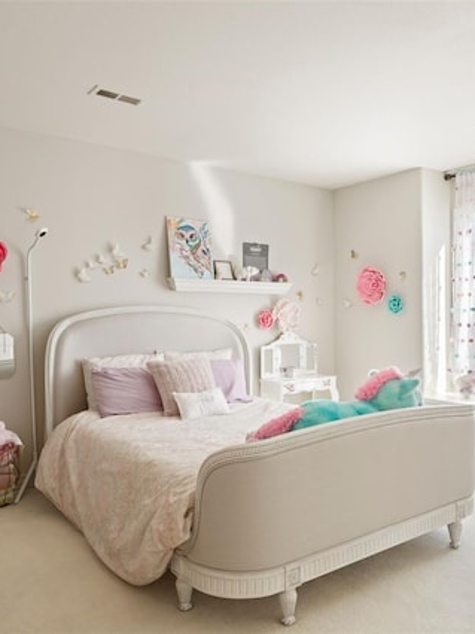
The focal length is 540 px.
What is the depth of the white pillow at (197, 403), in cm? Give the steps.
Edge pixels: (176, 406), (226, 400)
Real span ≈ 32.7 cm
Apparent span = sqrt((226 - 176)^2 + (406 - 400)^2) = 50 px
Depth = focal length * real span / apparent span = 540 * 32.7 / 50 = 353.2 cm
